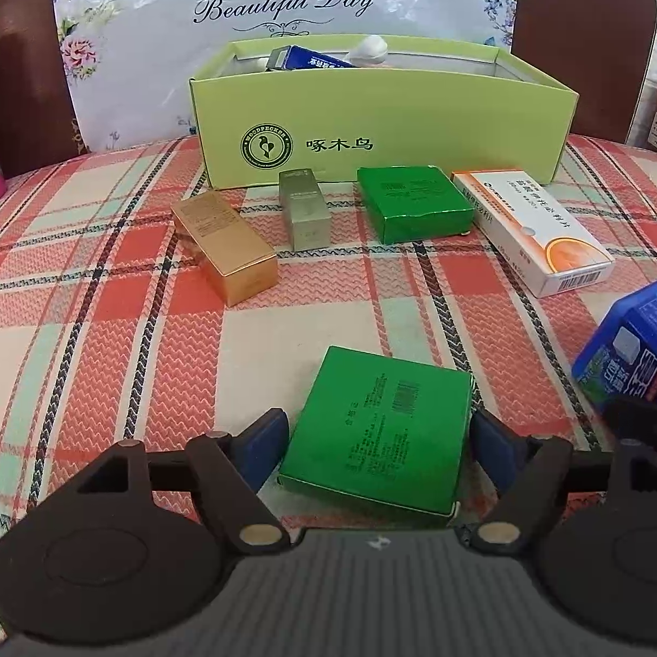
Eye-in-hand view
Across, is the green box seen at (379, 435) bigger than 100 millimetres?
No

